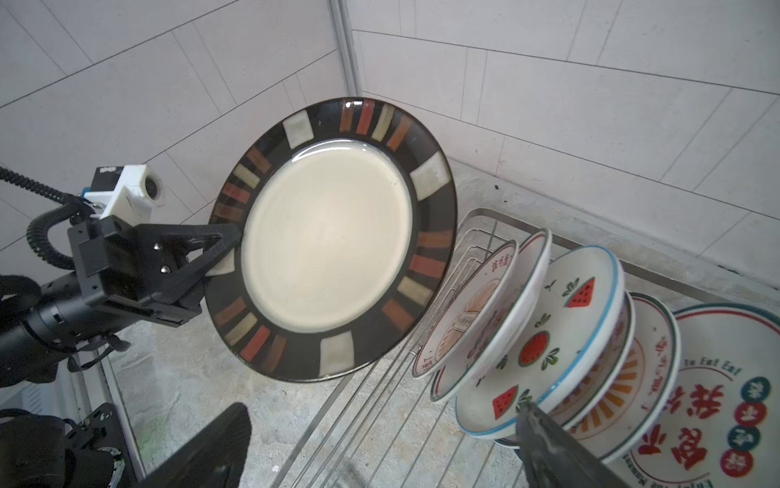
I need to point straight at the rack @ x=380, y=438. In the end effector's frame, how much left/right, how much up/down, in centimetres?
The alignment correction needed for the rack @ x=380, y=438 in the end effector's frame is 0.9 centimetres to the right and 25.1 centimetres down.
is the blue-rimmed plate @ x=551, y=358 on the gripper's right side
yes
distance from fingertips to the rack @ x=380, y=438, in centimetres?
The gap is 29.4 centimetres.
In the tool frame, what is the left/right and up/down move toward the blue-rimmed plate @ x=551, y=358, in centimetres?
You'd move 13.4 centimetres to the right and 6.5 centimetres down.
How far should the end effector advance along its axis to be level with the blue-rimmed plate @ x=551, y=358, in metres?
That'd be 0.090 metres.
